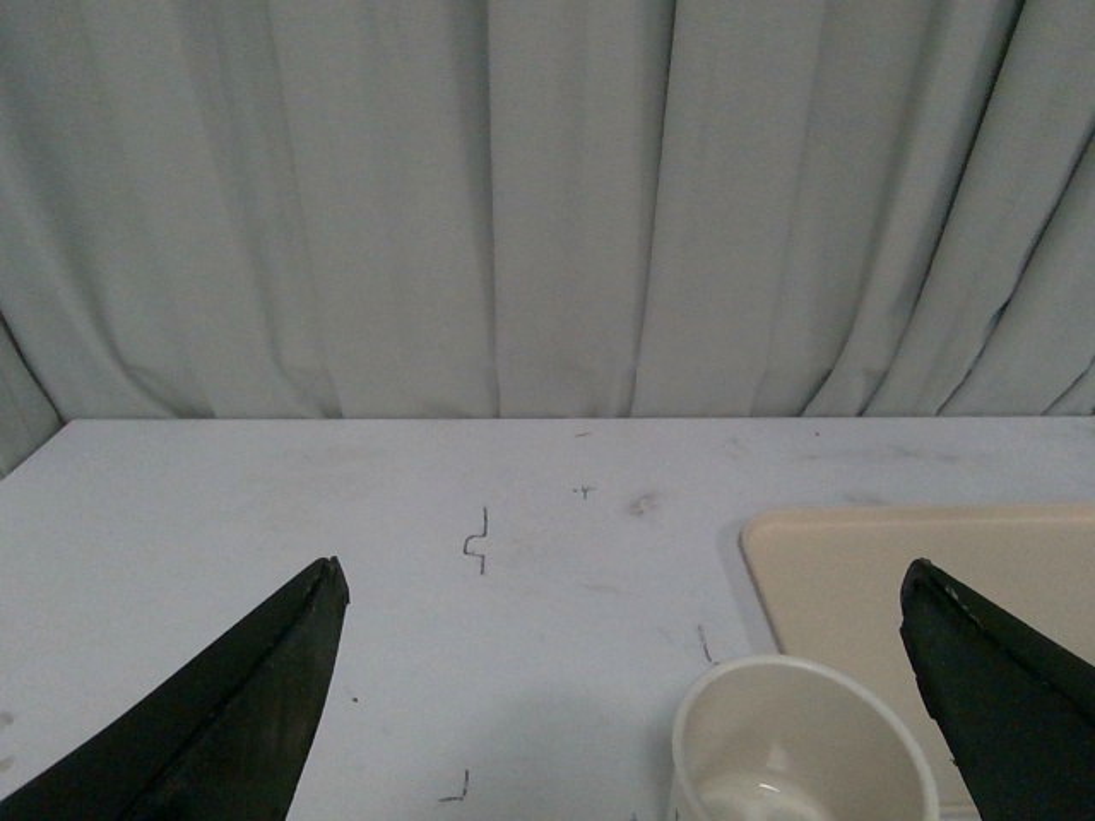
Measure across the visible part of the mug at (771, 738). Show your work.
Physical size: about 9.3 cm
Edge pixels: (673, 738), (912, 738)
Size in the image = 912 - 673 = 239 px
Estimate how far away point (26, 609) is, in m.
0.43
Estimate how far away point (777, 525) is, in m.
0.50
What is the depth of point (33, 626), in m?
0.42
